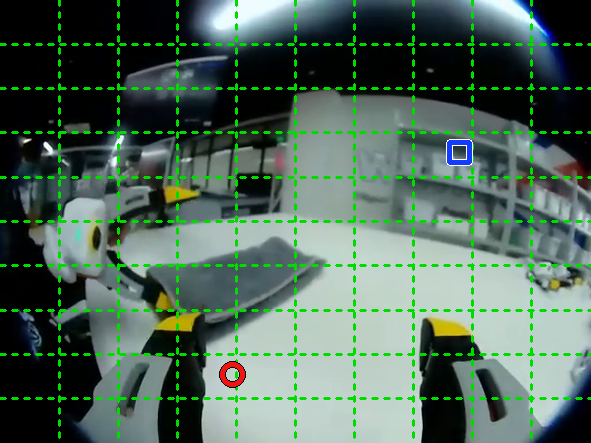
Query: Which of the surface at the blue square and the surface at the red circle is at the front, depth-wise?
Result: the surface at the red circle
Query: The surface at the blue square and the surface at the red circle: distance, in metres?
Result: 3.039 meters
